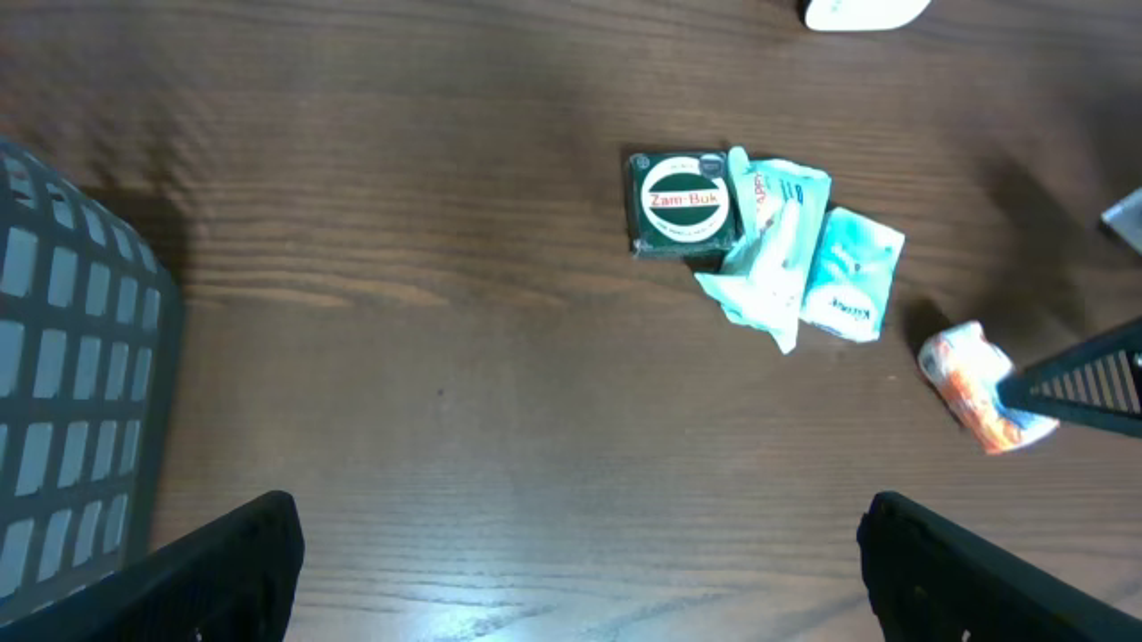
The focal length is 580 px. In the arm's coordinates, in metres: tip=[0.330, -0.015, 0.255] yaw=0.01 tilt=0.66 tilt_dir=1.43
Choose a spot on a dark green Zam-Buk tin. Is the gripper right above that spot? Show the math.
Dark green Zam-Buk tin: pixel (684, 214)
Spot straight below the gripper: (524, 460)
Error right in the image ~ 0.095 m
Error up in the image ~ 0.151 m
Image right, in the arm's axes = (cos(yaw), sin(yaw)) = (cos(0.01), sin(0.01)) = (1.000, 0.010)
Image up, in the arm's axes = (-sin(yaw), cos(yaw)) = (-0.010, 1.000)
Move = error right * image right + error up * image up = 0.095 * (1.000, 0.010) + 0.151 * (-0.010, 1.000) = (0.093, 0.152) m
New position = tip + move = (0.330, -0.015) + (0.093, 0.152) = (0.423, 0.137) m
Distance to move = sqrt(0.093**2 + 0.152**2) = 0.178 m
Lined up (within 0.02 m)? 0.178 >= 0.02, so no
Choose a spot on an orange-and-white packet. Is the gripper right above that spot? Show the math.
Orange-and-white packet: pixel (966, 364)
Spot straight below the gripper: (524, 460)
Error right in the image ~ 0.269 m
Error up in the image ~ 0.059 m
Image right, in the arm's axes = (cos(yaw), sin(yaw)) = (cos(0.01), sin(0.01)) = (1.000, 0.010)
Image up, in the arm's axes = (-sin(yaw), cos(yaw)) = (-0.010, 1.000)
Move = error right * image right + error up * image up = 0.269 * (1.000, 0.010) + 0.059 * (-0.010, 1.000) = (0.268, 0.062) m
New position = tip + move = (0.330, -0.015) + (0.268, 0.062) = (0.598, 0.047) m
Distance to move = sqrt(0.268**2 + 0.062**2) = 0.275 m
Lined up (within 0.02 m)? 0.275 >= 0.02, so no
